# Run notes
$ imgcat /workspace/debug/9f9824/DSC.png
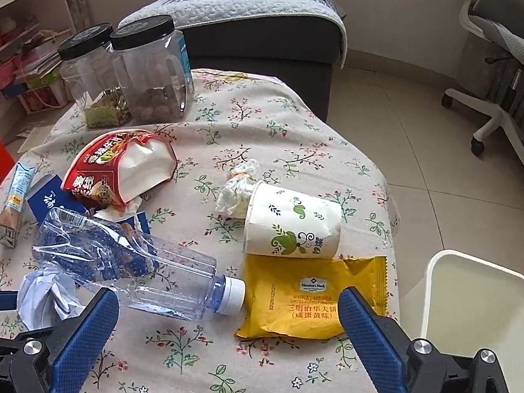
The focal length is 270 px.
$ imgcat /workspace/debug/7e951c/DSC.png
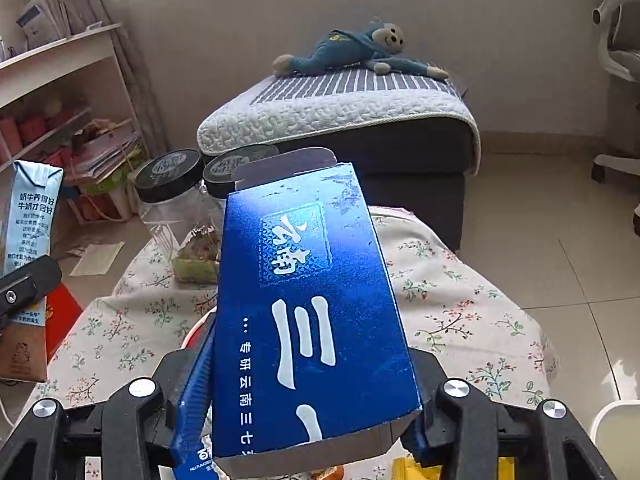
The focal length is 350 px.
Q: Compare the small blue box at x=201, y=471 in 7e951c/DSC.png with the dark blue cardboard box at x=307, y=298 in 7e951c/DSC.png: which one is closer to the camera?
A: dark blue cardboard box
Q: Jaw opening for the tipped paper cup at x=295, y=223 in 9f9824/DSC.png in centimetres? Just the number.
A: 8.0
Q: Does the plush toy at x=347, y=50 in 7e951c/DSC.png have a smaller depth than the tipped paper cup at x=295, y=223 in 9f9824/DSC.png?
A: No.
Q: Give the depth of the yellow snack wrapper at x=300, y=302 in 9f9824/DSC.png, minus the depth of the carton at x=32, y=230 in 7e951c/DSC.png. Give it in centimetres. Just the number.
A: 7.8
